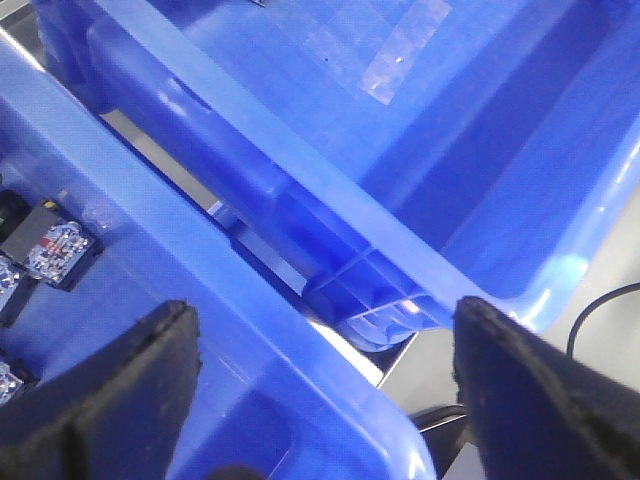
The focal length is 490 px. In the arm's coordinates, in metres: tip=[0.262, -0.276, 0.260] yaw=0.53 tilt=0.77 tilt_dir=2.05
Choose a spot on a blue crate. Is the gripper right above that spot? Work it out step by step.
Blue crate: at (283, 427)
Spot straight below the gripper: (305, 381)
Error right in the picture: about -0.003 m
Error up in the picture: about -0.011 m
Picture right, in the arm's axes = (cos(yaw), sin(yaw)) = (cos(0.53), sin(0.53)) = (0.863, 0.506)
Picture up, in the arm's axes = (-sin(yaw), cos(yaw)) = (-0.506, 0.863)
Move = error right * picture right + error up * picture up = -0.003 * (0.863, 0.506) + (-0.011) * (-0.506, 0.863) = (0.003, -0.011) m
New position = tip + move = (0.262, -0.276) + (0.003, -0.011) = (0.265, -0.287) m
Distance to move = sqrt(0.003^2 + (-0.011)^2) = 0.011 m
Lined up (within 0.02 m)? 0.011 < 0.02, so yes
